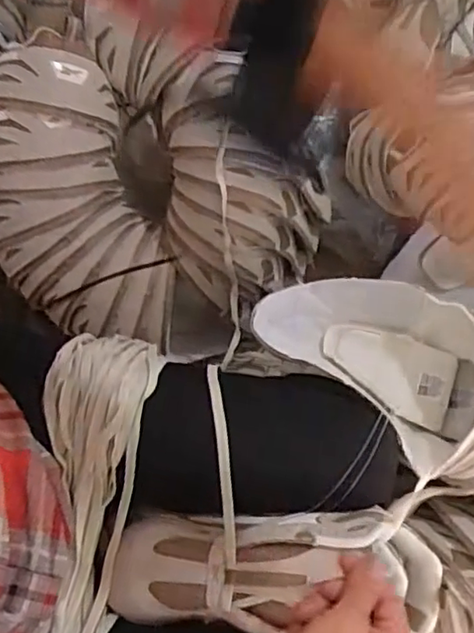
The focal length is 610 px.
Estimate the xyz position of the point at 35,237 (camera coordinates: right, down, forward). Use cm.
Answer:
(-22.4, -8.8, 68.4)

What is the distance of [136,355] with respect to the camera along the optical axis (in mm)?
524

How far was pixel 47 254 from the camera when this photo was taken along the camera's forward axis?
0.695 m

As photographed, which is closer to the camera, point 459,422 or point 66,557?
point 66,557

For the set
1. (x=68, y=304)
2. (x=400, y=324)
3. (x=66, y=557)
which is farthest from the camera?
(x=68, y=304)

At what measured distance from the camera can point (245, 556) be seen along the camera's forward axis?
0.462m

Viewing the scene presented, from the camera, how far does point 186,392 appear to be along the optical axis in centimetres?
56.0

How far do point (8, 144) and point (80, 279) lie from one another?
0.164 m

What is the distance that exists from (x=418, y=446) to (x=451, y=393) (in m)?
0.078

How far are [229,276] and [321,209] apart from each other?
0.567 ft

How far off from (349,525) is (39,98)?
514mm

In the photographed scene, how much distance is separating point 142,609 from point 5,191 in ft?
1.476

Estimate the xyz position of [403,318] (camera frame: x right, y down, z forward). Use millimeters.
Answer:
(168, 1, 612)

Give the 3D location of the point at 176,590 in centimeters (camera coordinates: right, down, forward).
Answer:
(-4.5, 20.2, 45.0)

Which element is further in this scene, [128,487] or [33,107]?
[33,107]

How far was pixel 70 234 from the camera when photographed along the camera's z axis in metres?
0.691

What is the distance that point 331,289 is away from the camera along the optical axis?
0.625m

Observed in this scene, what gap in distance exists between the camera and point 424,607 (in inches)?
18.45

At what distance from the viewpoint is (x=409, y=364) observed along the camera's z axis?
0.619m

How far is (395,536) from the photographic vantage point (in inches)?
19.74

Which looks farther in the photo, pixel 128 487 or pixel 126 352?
pixel 126 352

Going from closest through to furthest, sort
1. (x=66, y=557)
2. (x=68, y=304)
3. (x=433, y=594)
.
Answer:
(x=66, y=557), (x=433, y=594), (x=68, y=304)

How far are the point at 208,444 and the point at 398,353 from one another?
0.216 m
